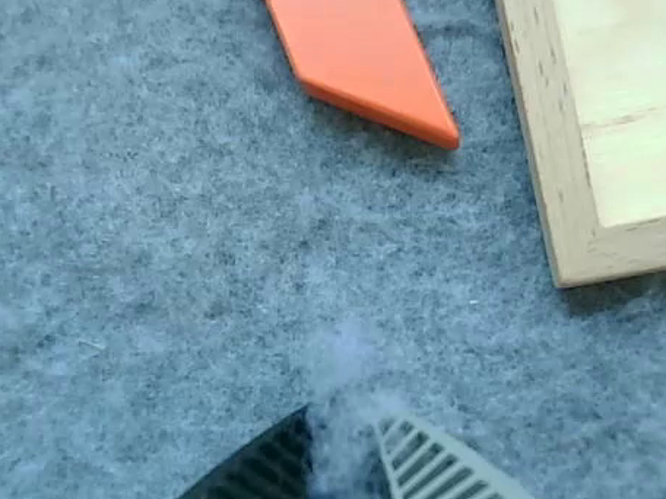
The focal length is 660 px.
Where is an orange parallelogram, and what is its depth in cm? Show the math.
Location: (352, 37)
Opposite edges: (294, 72), (412, 22)
Apparent size = √((412 − 294)² + (72 − 22)²) = 128 px
True size ≈ 2.5 cm
Depth = focal length × true size / apparent size = 660 × 2.5 / 128 = 12.9 cm
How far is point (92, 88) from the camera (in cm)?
14.3
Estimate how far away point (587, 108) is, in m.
0.129
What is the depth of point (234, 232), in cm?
13.8
